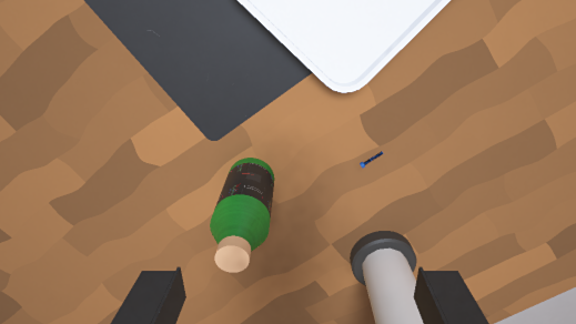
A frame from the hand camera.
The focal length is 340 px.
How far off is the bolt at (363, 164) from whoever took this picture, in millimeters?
409 mm
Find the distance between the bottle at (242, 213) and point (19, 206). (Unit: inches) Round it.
13 in
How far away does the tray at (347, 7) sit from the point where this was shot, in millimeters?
338 mm
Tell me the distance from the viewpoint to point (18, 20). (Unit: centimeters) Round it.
35 cm
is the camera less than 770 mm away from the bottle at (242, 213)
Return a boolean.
true
